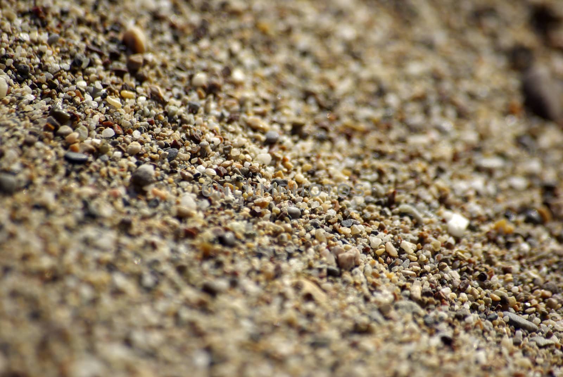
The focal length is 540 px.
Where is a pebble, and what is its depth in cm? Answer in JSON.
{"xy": [541, 93], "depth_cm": 14.1}
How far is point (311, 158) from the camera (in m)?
0.12
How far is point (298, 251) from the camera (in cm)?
9.9
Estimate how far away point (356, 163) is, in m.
0.12
